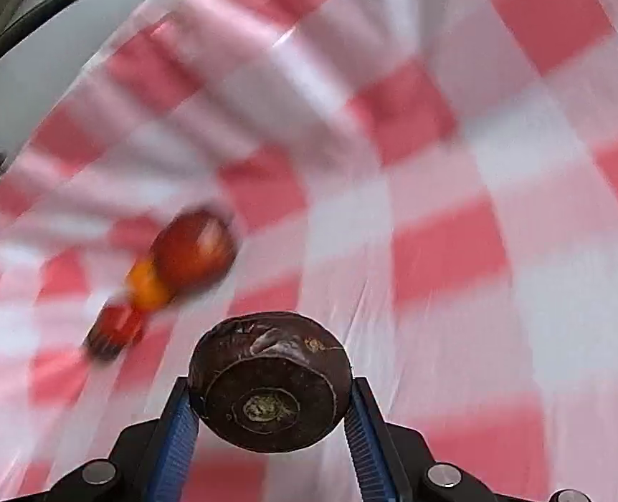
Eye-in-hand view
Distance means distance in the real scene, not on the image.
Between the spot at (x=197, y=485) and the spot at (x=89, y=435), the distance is 14 cm.
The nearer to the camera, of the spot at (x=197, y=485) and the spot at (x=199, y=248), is the spot at (x=197, y=485).
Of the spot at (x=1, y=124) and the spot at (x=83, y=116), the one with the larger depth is the spot at (x=1, y=124).
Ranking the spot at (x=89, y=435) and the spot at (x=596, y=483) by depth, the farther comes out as the spot at (x=89, y=435).
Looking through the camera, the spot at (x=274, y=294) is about 25 cm away.
